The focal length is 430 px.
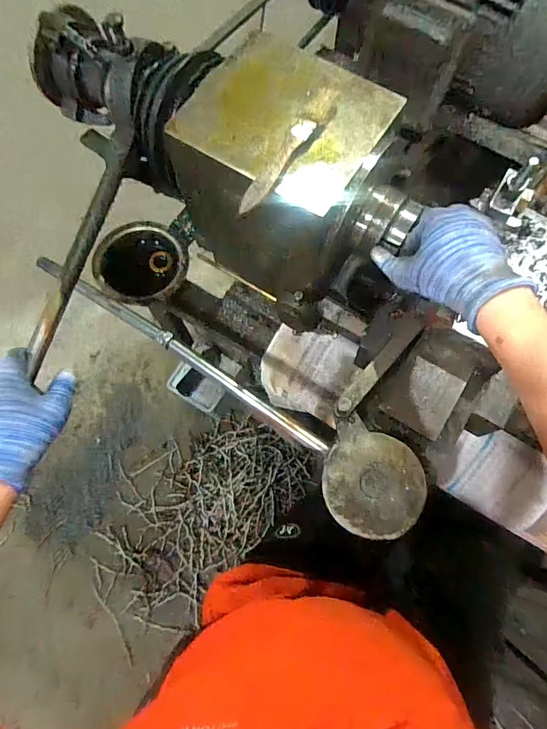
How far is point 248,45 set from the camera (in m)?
0.425

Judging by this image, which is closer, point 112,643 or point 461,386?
point 461,386

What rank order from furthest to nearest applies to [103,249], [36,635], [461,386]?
1. [36,635]
2. [103,249]
3. [461,386]

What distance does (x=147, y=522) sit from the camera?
4.111ft

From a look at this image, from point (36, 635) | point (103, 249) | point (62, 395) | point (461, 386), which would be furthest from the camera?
point (36, 635)

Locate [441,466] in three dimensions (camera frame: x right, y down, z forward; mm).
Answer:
(240, 145, 602)

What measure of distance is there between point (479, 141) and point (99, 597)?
1409 mm

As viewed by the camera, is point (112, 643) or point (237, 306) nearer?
point (237, 306)

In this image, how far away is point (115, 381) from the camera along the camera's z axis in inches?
55.02

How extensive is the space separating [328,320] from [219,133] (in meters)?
0.244

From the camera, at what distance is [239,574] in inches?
20.99

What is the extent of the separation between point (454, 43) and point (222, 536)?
3.834 ft

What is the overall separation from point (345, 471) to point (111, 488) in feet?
3.496

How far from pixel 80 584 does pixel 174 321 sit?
911 millimetres

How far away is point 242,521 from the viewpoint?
1202 mm

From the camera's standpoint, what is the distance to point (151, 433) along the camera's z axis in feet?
4.446

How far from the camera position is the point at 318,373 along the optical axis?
62.0 cm

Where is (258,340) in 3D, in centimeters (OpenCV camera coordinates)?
(-2.2, -3.7, 66.9)

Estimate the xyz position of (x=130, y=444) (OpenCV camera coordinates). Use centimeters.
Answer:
(-44.2, 25.0, 134.7)

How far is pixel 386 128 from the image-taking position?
15.35 inches

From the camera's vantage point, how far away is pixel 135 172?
1.628ft

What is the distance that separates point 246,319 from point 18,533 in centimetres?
101.3
